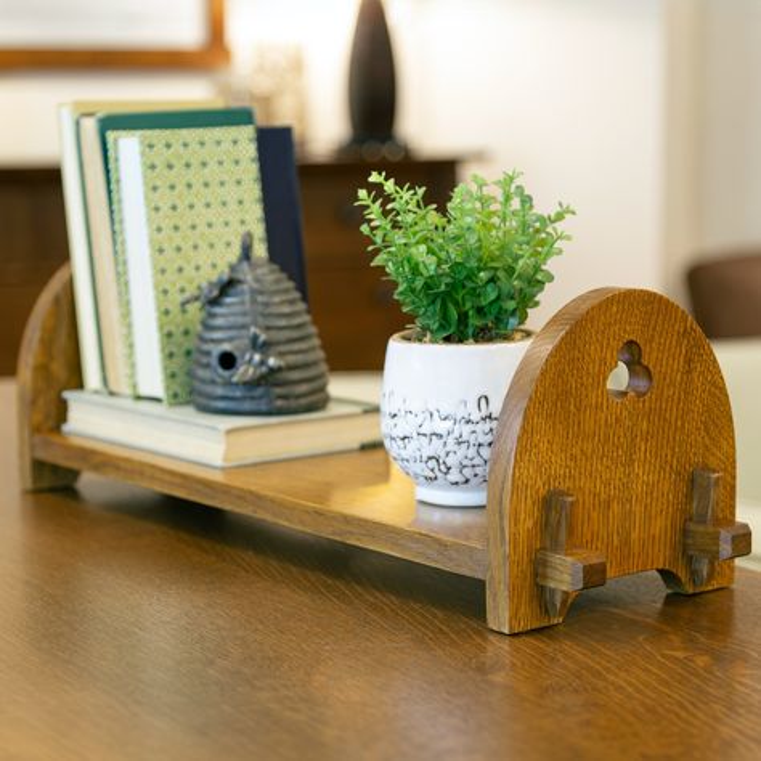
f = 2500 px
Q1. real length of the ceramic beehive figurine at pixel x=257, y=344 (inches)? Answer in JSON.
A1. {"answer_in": 4.8}

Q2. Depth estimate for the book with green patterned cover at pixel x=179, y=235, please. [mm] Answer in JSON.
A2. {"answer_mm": 1758}

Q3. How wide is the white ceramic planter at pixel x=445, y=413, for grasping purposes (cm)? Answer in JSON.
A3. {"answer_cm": 9.6}

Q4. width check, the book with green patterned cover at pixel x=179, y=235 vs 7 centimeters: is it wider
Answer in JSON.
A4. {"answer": true}

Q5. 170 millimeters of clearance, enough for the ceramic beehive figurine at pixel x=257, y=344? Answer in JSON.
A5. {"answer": true}

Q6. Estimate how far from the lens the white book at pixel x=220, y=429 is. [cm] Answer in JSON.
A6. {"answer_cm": 166.1}

